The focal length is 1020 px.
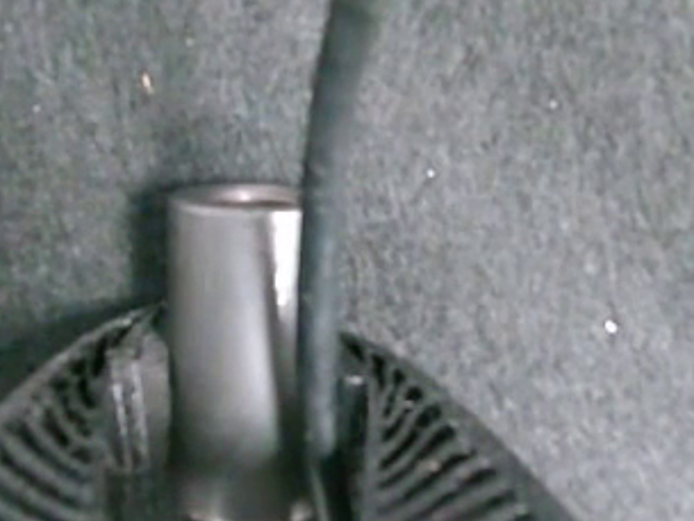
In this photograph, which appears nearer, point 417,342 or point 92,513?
point 92,513

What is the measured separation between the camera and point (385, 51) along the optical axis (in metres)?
0.109

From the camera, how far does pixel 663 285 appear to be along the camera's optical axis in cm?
11.0

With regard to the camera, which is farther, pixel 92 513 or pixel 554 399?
pixel 554 399

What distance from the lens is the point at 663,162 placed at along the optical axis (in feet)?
0.355

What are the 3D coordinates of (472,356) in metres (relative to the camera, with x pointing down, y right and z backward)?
(0.010, 0.014, -0.114)

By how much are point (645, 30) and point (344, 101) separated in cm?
3.2

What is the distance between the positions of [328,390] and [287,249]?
0.015m

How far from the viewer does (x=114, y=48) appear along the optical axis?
4.42 inches

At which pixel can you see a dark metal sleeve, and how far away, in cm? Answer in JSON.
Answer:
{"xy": [228, 276], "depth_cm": 10.4}

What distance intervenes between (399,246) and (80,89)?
0.040 meters

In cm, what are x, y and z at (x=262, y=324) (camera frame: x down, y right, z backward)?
(0.7, -0.9, -10.6)

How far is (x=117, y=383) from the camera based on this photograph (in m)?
0.106

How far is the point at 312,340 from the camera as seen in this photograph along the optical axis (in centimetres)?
10.6

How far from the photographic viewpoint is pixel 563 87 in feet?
0.354

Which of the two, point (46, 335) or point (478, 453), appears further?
point (46, 335)

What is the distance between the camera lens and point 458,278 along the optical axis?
112 millimetres

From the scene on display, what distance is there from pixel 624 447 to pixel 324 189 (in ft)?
0.142
